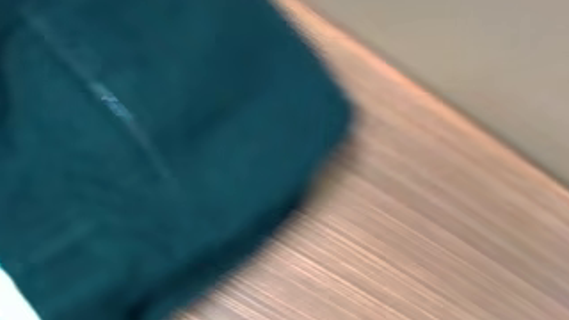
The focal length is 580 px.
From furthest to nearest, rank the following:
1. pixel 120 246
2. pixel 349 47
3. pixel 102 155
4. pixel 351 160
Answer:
pixel 349 47
pixel 351 160
pixel 102 155
pixel 120 246

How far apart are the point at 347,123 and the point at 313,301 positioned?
117mm

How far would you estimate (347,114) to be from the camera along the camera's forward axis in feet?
1.248

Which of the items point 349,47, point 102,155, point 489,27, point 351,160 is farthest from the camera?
point 349,47

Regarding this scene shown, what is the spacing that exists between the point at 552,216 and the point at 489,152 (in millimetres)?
70

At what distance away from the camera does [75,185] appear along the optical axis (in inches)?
12.86

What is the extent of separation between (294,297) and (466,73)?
21.0cm

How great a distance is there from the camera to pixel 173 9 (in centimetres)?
37.3

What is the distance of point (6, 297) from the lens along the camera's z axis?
29.2 centimetres

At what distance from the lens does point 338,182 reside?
1.339 feet

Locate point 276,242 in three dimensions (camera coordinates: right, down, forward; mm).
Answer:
(-5, 54, 377)

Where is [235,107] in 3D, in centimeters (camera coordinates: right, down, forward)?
(-3.0, -3.2, 36.4)

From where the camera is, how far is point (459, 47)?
0.410 m

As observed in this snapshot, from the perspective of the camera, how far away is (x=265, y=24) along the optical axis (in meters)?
0.389

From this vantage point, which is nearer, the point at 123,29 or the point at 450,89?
the point at 123,29

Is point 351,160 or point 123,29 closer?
point 123,29

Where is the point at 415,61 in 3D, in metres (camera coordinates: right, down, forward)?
(0.103, -0.077, 0.448)

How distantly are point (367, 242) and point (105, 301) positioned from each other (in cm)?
17.9

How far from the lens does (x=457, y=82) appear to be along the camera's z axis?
438 millimetres

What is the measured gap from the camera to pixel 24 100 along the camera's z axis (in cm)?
34.1

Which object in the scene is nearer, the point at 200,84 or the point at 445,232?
the point at 200,84

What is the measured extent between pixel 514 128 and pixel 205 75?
24.3cm

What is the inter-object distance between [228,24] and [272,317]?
7.43 inches
